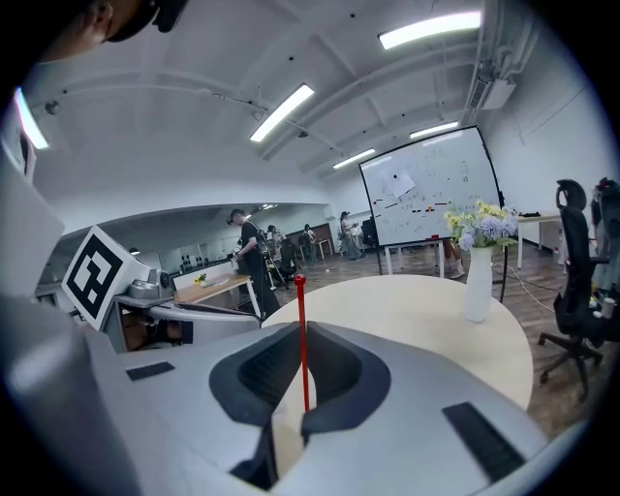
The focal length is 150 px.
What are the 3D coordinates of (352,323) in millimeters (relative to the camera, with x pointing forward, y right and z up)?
(512, 169, -281)

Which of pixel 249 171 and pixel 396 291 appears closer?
pixel 396 291

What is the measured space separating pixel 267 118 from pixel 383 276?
222.1cm

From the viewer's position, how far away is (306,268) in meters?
4.364

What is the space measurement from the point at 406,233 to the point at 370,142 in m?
3.294

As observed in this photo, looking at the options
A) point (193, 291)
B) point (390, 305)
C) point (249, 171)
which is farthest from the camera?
point (249, 171)

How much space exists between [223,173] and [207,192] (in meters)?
0.518

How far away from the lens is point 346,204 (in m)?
4.619

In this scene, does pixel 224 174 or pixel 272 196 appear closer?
pixel 224 174

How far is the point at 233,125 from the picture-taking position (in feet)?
6.651

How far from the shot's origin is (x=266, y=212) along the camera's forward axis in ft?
17.307

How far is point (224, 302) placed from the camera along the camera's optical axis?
2.266m

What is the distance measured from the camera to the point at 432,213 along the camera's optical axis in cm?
99.4

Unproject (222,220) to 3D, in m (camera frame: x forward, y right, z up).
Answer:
(5.147, -3.319, 1.133)

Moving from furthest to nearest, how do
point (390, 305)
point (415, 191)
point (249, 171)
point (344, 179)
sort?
point (344, 179), point (249, 171), point (415, 191), point (390, 305)

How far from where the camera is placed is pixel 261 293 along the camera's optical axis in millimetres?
1924

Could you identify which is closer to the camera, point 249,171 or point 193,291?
point 193,291

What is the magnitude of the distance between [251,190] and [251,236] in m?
1.688

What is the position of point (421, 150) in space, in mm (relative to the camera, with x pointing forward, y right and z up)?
(908, 961, 837)

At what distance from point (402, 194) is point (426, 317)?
112.0 cm

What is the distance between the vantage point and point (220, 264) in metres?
2.243

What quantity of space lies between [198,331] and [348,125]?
3939 mm

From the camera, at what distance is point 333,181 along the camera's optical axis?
467.6 cm
